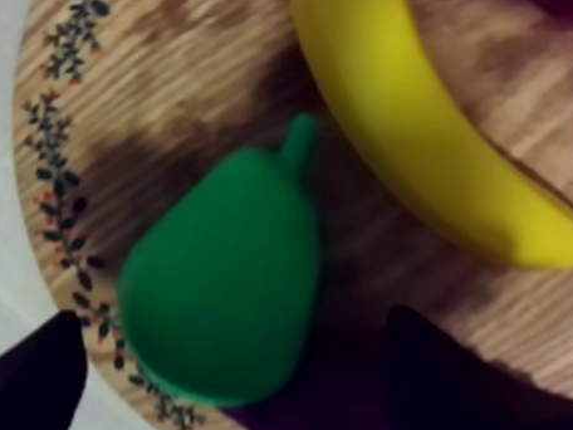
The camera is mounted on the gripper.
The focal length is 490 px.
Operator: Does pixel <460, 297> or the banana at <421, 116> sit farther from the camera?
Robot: pixel <460, 297>
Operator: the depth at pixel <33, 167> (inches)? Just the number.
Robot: 6.6
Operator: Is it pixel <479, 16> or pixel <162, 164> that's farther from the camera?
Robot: pixel <162, 164>
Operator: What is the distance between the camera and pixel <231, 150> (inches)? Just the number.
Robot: 6.5
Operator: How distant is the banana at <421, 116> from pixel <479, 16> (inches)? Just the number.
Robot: 2.0
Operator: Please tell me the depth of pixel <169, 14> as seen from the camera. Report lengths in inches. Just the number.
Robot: 5.9
